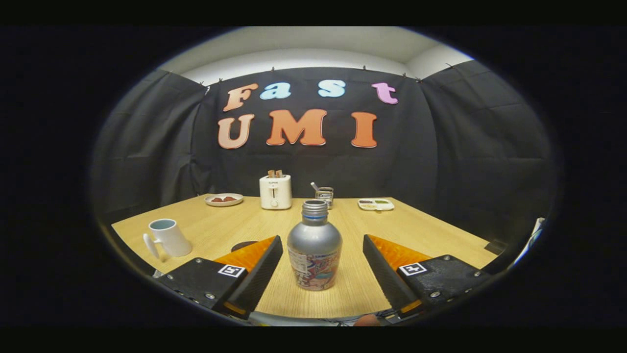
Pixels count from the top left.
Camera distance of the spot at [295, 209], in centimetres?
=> 74.0 cm
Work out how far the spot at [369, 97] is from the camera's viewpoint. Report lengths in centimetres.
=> 90.9 cm
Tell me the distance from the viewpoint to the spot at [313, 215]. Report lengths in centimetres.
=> 18.5 cm
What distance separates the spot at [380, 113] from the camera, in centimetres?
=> 91.6 cm
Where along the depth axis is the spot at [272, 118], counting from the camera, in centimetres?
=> 95.3 cm
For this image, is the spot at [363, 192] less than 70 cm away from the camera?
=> nope
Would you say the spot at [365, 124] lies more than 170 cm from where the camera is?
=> nope
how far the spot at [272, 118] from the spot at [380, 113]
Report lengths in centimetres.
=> 72.8 cm
